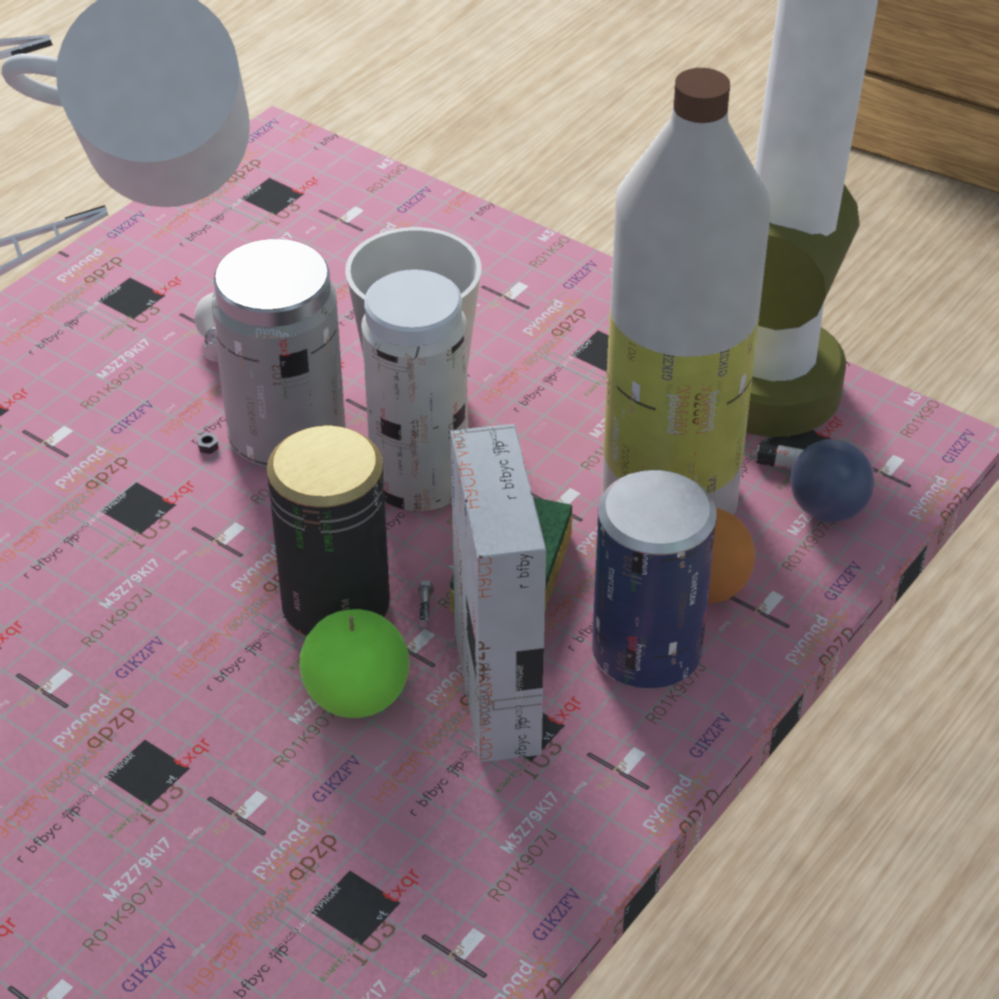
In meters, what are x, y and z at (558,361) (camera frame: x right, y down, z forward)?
(0.041, -0.096, 1.431)

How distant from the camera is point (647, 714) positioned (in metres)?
1.205

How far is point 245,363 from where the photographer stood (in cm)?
128.7

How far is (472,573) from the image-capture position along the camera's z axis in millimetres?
1101

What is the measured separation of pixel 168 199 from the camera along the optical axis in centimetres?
110.5

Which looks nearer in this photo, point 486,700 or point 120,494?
point 486,700

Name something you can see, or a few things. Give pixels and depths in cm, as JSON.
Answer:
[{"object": "nut", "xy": [207, 443], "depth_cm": 137.1}, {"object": "bottle", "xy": [685, 298], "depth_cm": 116.6}]

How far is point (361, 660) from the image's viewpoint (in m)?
1.165

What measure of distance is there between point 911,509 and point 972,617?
1131 mm

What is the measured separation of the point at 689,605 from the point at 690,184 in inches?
9.29

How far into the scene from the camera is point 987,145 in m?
2.953

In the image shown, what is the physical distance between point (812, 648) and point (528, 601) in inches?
9.10

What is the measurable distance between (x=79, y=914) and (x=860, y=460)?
54.4 centimetres

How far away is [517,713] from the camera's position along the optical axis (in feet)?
3.786

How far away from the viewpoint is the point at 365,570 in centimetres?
120.8

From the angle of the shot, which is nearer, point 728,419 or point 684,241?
point 684,241

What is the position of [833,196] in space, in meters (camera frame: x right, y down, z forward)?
(0.204, -0.185, 1.267)

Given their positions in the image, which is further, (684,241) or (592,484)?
(592,484)
